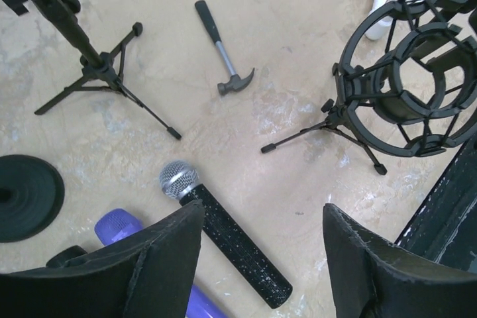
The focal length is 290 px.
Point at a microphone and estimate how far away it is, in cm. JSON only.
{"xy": [225, 236], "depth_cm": 36.2}
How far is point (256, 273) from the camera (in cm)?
35.9
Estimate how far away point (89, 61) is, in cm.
32.6
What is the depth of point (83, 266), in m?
0.067
